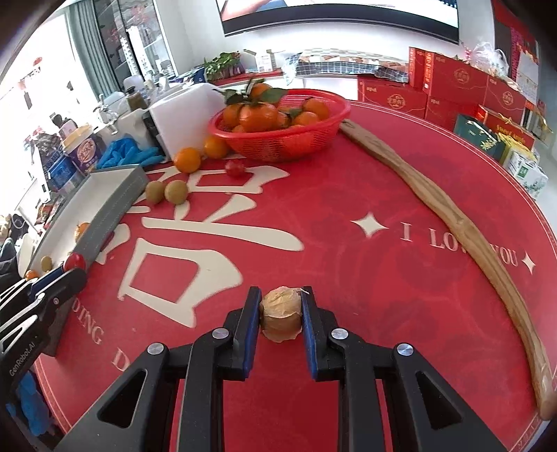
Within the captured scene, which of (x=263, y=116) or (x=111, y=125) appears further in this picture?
(x=111, y=125)

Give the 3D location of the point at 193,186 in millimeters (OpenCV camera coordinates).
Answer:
(-100, -59, 229)

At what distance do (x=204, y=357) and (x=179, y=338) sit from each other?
8.4 cm

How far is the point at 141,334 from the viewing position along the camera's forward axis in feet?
0.42

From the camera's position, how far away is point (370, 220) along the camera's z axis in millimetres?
162

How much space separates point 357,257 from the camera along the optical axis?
0.14 metres

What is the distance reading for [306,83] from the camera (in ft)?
3.94

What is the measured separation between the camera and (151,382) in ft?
0.15

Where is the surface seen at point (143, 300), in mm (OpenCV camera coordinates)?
(-115, 53, 148)

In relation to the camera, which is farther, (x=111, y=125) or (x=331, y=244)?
(x=111, y=125)

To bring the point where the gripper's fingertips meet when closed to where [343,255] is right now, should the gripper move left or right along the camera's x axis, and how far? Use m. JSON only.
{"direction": "right", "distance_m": 0.044}

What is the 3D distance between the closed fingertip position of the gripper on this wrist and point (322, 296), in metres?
0.03

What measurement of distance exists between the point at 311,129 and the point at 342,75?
1.35m

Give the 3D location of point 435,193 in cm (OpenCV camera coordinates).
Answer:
(14.4, -4.1, 15.8)

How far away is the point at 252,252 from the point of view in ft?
0.53

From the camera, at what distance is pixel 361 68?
98.0cm

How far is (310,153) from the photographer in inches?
8.62

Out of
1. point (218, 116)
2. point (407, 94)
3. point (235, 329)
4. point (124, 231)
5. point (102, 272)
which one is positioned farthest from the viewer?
point (407, 94)

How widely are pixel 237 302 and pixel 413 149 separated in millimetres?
263

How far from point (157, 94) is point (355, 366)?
16.84 inches

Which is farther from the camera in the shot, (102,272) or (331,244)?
(102,272)

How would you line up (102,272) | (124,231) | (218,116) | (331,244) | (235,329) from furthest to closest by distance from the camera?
1. (218,116)
2. (124,231)
3. (102,272)
4. (331,244)
5. (235,329)

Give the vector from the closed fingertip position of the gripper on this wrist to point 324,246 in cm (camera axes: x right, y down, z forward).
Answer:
(3.1, -3.0, 2.5)

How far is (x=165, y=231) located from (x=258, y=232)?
0.10 metres

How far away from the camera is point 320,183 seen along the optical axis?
197mm

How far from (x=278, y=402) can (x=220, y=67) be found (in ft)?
6.55

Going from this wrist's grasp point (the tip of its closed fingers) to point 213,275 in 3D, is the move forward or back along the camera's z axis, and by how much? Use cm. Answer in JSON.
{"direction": "forward", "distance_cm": 2.4}
